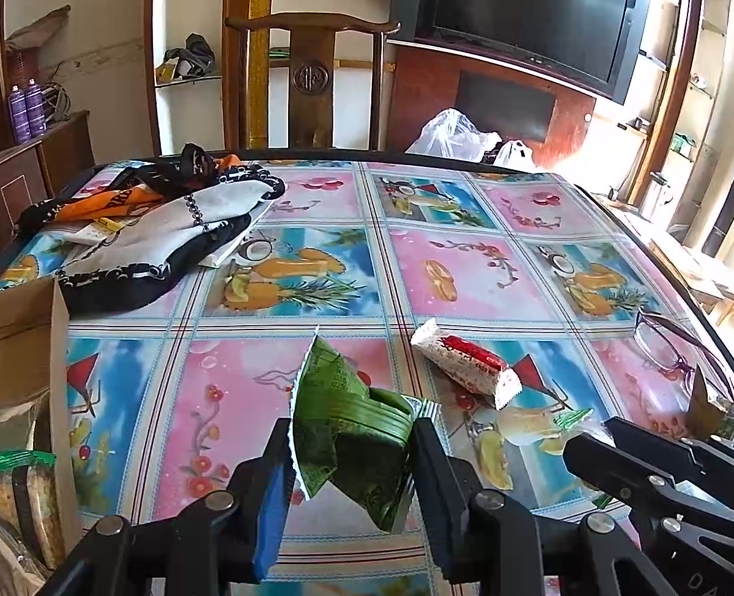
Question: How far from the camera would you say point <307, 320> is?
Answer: 0.251 meters

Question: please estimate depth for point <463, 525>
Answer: 0.068 meters

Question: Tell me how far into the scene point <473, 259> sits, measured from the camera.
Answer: 0.337 meters

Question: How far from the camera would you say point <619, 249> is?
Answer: 0.379 meters

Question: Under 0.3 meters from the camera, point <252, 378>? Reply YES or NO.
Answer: YES

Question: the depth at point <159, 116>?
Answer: 1.074 meters

